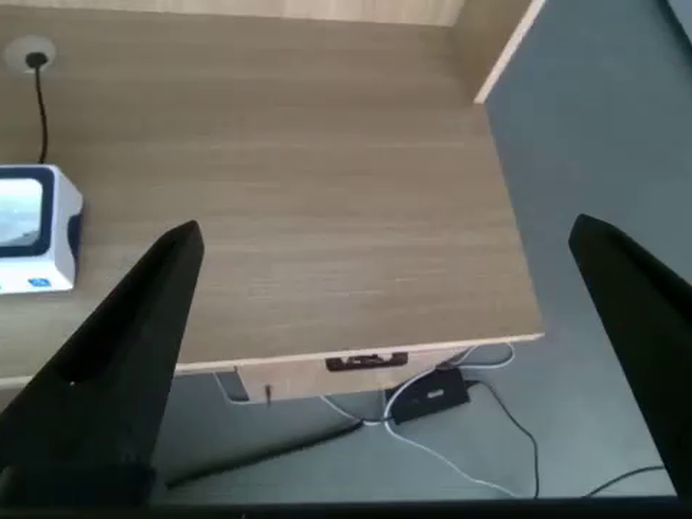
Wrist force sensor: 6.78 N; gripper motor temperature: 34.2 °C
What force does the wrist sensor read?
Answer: The wrist force sensor reads 6.78 N.
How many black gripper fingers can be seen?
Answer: Two fingers.
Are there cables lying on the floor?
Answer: Yes, there are cables lying on the floor.
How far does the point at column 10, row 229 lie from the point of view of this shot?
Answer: 44.2 cm
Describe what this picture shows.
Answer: A gripper with two black fingers is held over a light wooden desk with a white device with a screen at its left, and cables and a black box lie on the grey floor below.
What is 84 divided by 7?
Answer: It is 12.
